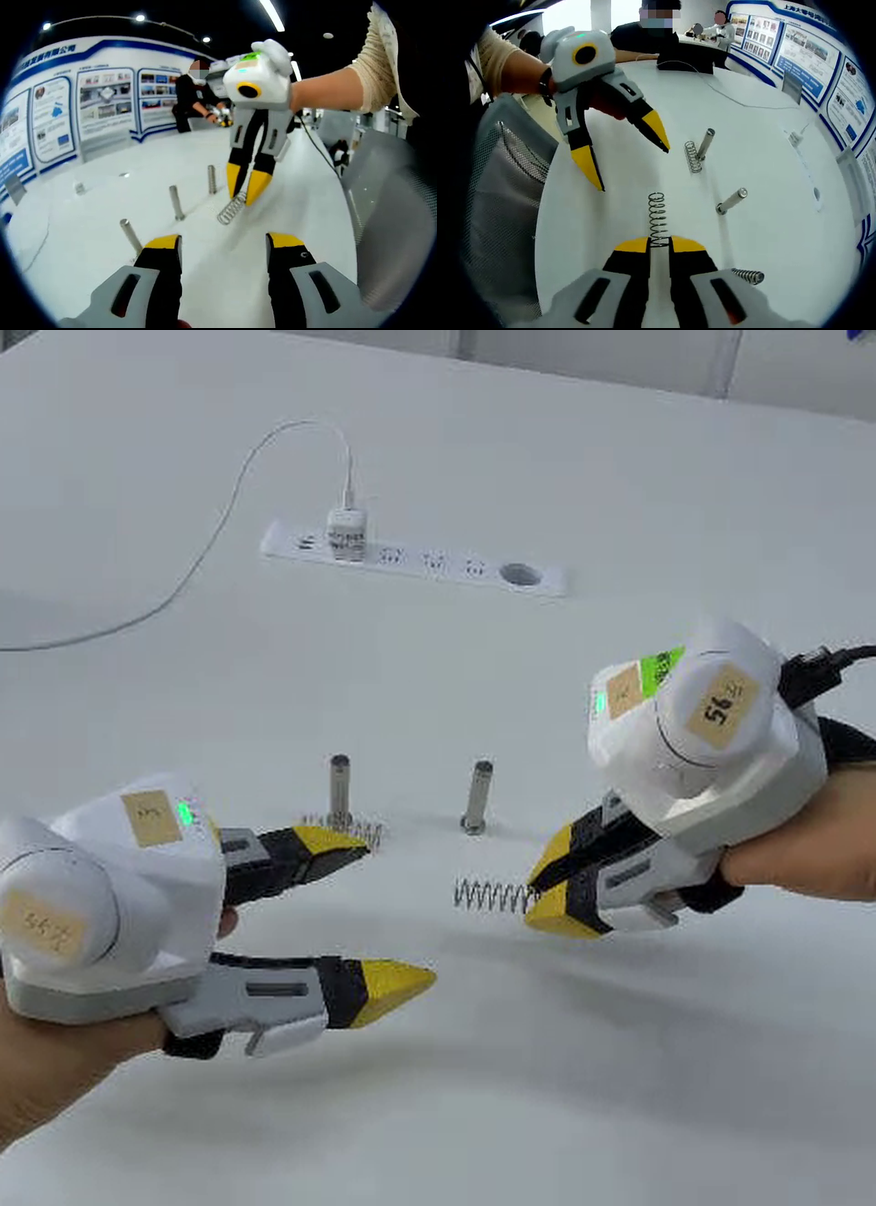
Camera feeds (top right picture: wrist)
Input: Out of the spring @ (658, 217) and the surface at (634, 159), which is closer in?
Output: the spring @ (658, 217)
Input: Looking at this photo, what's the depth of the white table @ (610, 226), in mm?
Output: around 158 mm
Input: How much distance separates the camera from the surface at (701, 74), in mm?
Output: around 452 mm
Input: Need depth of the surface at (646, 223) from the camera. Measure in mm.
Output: around 163 mm
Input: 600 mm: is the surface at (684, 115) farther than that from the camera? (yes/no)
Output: no
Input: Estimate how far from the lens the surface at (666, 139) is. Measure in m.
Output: around 0.153 m
